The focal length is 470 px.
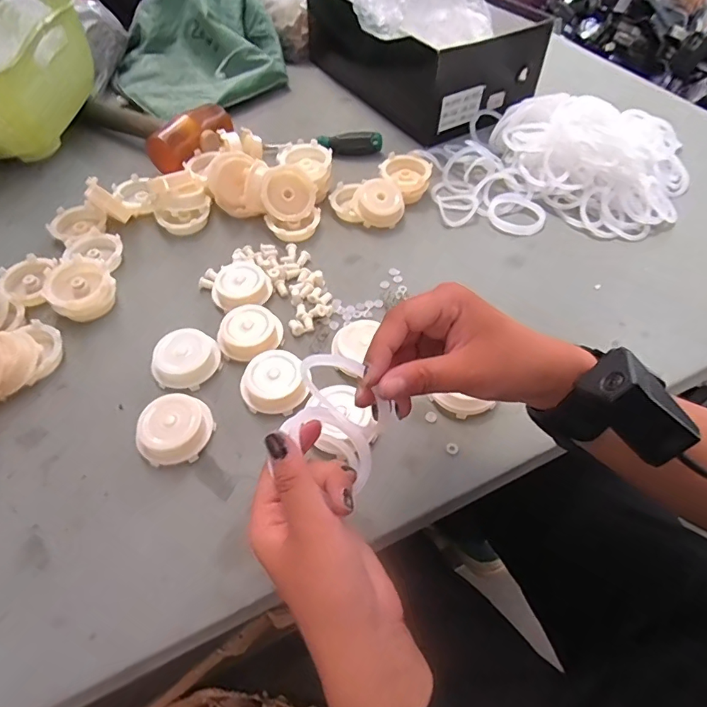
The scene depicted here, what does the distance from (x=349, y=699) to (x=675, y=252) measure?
1.707 ft

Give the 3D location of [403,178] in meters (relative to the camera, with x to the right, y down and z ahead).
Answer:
(0.058, -0.204, 0.548)

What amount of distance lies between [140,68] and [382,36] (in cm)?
40.2

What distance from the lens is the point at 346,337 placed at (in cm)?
40.3

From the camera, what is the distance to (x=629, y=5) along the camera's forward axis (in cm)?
85.0

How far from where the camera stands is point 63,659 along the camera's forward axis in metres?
0.288

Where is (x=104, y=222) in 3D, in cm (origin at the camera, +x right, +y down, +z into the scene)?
(-28.2, -14.9, 53.5)

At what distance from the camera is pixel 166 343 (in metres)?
0.401

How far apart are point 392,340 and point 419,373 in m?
0.023

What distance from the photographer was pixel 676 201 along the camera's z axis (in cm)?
54.8

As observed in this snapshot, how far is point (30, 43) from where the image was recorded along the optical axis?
52.4cm

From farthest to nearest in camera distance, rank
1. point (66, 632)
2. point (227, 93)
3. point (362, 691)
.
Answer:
point (227, 93)
point (66, 632)
point (362, 691)

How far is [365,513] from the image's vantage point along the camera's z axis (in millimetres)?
337

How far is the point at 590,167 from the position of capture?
0.528 metres

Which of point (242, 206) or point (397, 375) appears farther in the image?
point (242, 206)

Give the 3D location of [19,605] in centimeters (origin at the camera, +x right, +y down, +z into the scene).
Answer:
(-21.5, 16.2, 30.4)

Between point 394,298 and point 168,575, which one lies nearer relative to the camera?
point 168,575

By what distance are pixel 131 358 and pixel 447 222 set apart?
0.360 meters

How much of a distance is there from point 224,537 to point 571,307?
37.4 centimetres

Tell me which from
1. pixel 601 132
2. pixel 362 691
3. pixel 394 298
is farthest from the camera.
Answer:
pixel 601 132

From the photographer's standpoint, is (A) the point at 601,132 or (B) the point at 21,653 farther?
(A) the point at 601,132

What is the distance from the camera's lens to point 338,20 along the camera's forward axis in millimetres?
714

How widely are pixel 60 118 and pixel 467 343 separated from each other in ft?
2.028
